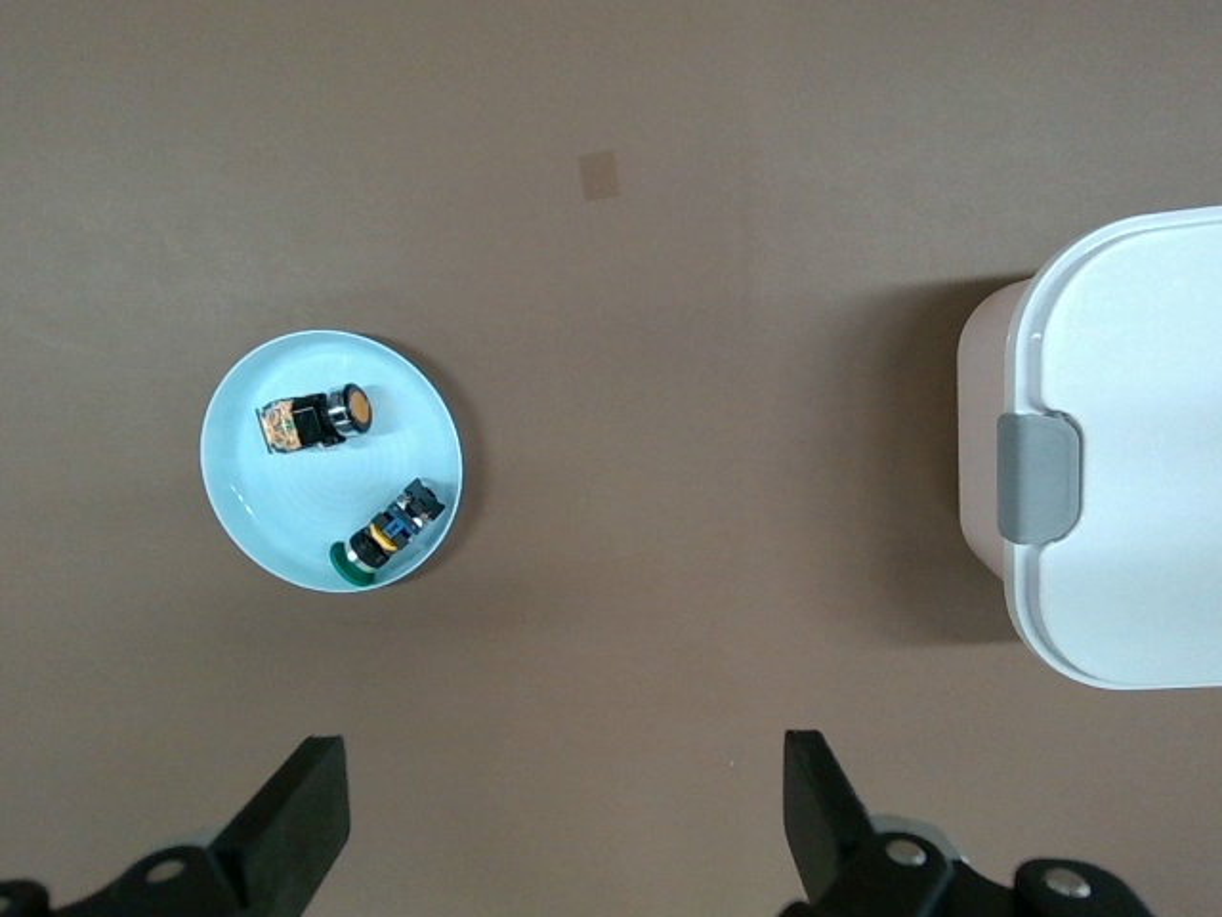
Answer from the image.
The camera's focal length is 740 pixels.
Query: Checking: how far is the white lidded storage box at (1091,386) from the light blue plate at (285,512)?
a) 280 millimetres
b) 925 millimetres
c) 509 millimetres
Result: c
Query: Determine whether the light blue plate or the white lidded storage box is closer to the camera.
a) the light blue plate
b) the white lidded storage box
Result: b
